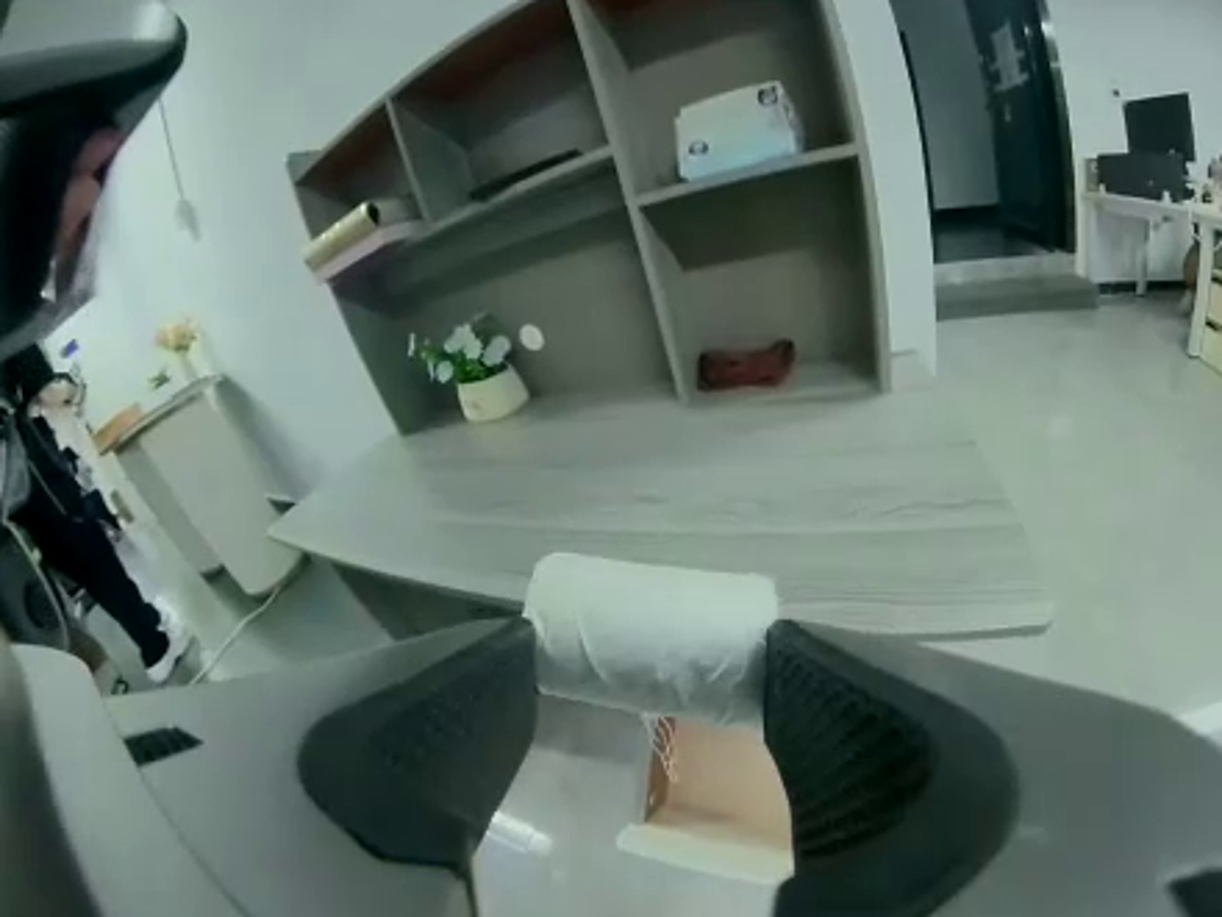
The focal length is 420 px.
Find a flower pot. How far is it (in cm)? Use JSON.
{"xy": [490, 398], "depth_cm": 69.1}
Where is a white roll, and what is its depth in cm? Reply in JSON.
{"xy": [656, 640], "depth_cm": 9.3}
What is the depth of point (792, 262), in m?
0.525
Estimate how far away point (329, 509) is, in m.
0.554
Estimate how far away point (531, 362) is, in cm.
73.3
